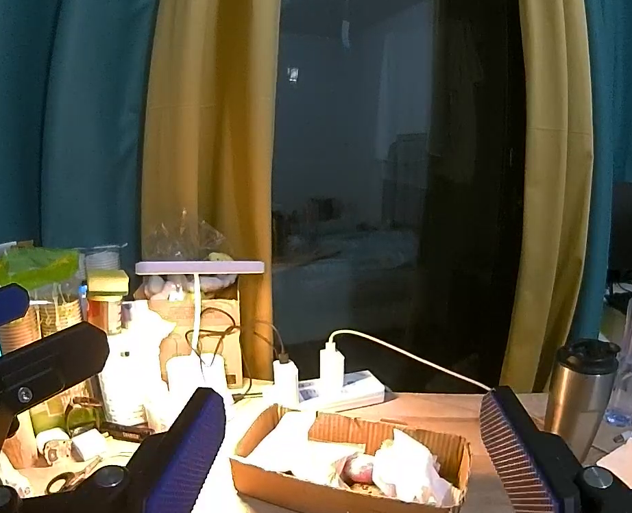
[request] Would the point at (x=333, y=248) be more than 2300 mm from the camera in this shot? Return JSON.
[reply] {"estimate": false}
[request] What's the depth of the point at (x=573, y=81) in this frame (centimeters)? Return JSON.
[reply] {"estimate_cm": 87.2}
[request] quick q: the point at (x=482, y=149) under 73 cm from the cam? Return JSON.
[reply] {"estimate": false}
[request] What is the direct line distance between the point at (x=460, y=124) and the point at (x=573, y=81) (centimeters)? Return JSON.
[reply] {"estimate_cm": 38.7}
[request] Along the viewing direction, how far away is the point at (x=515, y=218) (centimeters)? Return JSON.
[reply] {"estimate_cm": 109.0}
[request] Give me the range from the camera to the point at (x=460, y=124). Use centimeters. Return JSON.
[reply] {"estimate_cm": 118.6}
